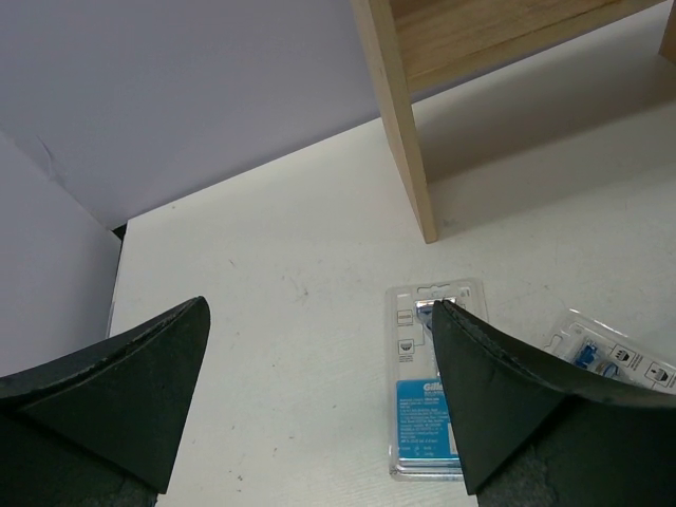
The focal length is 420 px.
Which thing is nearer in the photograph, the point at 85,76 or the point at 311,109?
the point at 85,76

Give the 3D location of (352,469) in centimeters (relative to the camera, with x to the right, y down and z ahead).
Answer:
(1.5, 19.1, 37.5)

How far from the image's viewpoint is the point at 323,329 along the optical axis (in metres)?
0.470

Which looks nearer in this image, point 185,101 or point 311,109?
point 185,101

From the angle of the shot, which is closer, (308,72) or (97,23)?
(97,23)

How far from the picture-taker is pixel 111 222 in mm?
712

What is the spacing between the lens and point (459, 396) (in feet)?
0.384

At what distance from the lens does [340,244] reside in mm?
536

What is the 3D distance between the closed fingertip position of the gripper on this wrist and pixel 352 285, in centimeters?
34.6

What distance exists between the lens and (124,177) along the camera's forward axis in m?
0.652

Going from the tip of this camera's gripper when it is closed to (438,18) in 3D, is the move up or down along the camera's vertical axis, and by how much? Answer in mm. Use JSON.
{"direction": "up", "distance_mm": 236}

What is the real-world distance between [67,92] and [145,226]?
22.6cm

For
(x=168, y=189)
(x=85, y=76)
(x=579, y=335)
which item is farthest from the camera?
(x=168, y=189)

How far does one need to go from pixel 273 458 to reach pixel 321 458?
5.0cm

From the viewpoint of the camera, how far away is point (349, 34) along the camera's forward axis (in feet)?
1.839

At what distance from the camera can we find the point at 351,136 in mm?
658

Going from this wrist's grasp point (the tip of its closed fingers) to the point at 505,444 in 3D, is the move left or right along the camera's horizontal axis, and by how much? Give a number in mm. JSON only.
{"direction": "right", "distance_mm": 40}

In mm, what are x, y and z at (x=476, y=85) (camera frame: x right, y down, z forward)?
(218, -268, 638)

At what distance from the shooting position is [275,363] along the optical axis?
46.4 centimetres

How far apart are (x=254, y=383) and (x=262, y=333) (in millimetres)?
62

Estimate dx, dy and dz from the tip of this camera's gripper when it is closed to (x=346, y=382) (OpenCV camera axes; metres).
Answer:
(0.017, 0.110, 0.275)

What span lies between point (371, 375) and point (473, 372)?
1.076ft

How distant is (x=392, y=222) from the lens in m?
0.531

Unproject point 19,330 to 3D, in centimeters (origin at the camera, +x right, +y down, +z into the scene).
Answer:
(-37.7, 8.5, 49.0)

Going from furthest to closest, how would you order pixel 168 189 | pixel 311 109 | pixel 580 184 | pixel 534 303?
pixel 168 189, pixel 311 109, pixel 580 184, pixel 534 303

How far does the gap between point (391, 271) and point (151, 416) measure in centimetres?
40.1

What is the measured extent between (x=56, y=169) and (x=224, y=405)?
0.450 meters
